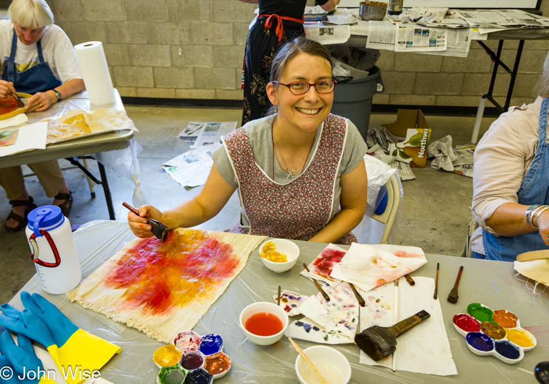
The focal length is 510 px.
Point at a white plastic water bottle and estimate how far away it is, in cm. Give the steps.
Pixel: (52, 249)
Opposite edges: (41, 206), (64, 292)
Apparent size = √((64 − 41)² + (292 − 206)²) = 89 px
Physical size ≈ 20.3 cm
Distance from the camera = focal length × physical size / apparent size = 510 × 20.3 / 89 = 116.3 cm
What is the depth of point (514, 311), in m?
1.164
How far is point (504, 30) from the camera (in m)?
2.849
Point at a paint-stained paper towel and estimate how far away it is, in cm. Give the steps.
Pixel: (418, 339)
Opposite edges: (382, 285), (443, 375)
Apparent size = √((443 − 382)² + (375 − 285)²) = 109 px
Physical size ≈ 23.7 cm
Distance from the camera = focal length × physical size / apparent size = 510 × 23.7 / 109 = 110.9 cm
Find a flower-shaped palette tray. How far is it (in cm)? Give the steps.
Pixel: (494, 333)
Opposite edges: (454, 316), (530, 349)
Apparent size = √((530 − 454)² + (349 − 316)²) = 83 px
Physical size ≈ 17.8 cm
Distance from the camera = focal length × physical size / apparent size = 510 × 17.8 / 83 = 109.4 cm
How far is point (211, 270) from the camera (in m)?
1.285
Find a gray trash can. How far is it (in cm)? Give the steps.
Pixel: (358, 99)
Opposite edges: (348, 118), (374, 66)
Apparent size = √((374 − 348)² + (118 − 66)²) = 58 px
Physical size ≈ 35.0 cm
Distance from the camera = focal length × physical size / apparent size = 510 × 35.0 / 58 = 307.8 cm
